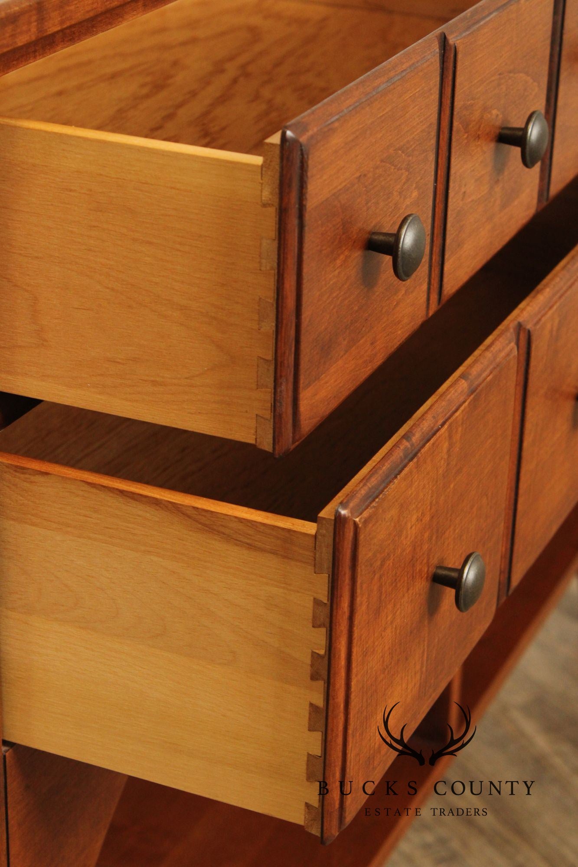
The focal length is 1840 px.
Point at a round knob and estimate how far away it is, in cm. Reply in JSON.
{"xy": [402, 245], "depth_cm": 89.6}
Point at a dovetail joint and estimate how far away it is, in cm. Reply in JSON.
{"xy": [318, 716], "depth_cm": 90.3}
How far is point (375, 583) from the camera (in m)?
0.902
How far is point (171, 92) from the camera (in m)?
1.201
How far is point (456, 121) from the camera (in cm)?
97.2
